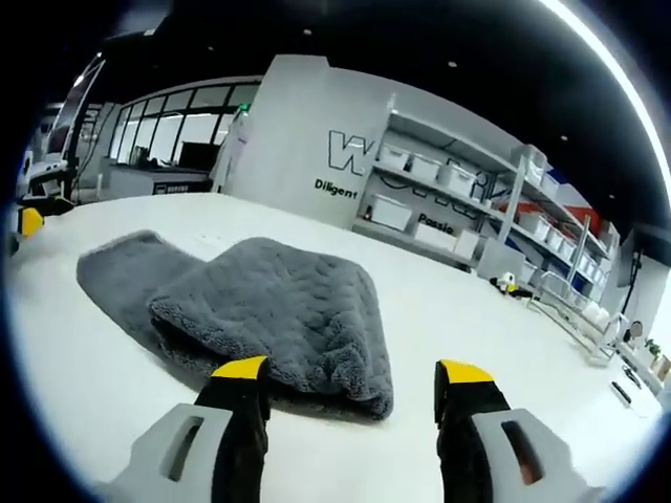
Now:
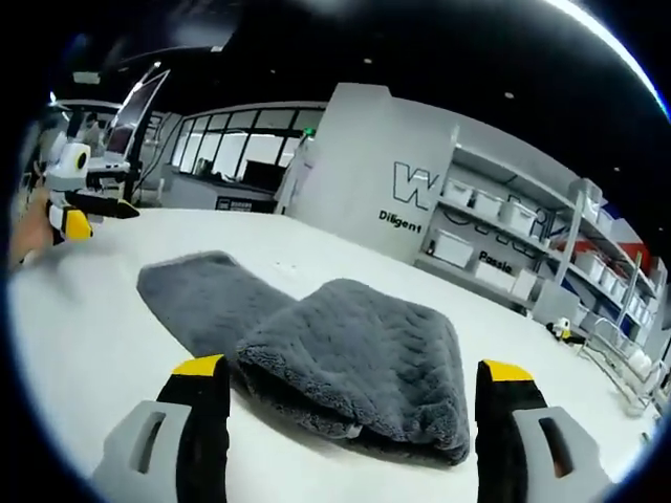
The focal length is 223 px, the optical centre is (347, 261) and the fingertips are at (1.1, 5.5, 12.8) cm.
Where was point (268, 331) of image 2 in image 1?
[173, 287]
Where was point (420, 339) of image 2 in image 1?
[327, 286]
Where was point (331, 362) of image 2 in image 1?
[230, 311]
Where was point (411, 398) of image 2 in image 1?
[316, 346]
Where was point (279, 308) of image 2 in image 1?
[189, 270]
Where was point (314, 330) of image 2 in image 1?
[217, 285]
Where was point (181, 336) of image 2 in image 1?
[111, 312]
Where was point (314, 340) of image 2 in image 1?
[215, 292]
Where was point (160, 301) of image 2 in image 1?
[94, 284]
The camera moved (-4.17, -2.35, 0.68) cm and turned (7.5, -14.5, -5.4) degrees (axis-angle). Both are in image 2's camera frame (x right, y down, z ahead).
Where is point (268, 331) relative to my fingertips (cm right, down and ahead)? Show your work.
Match in image 1: (173, 287)
Lens distortion: too large to triangulate
Estimated depth ≈ 15.1 cm
Right of the camera ≈ -5.9 cm
Down from the camera ≈ 5.1 cm
Offset = (right, down, depth) - fingertips = (-5.9, 5.1, 15.1) - (1.1, 5.5, 12.8) = (-7.0, -0.4, 2.3) cm
Between the fingers? no
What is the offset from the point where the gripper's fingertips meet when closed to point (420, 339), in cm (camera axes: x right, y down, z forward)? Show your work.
Match in image 1: (327, 286)
Lens distortion: too large to triangulate
Estimated depth ≈ 20.3 cm
Right of the camera ≈ 7.3 cm
Down from the camera ≈ 7.7 cm
Offset = (right, down, depth) - fingertips = (7.3, 7.7, 20.3) - (1.1, 5.5, 12.8) = (6.2, 2.2, 7.5) cm
Between the fingers? no
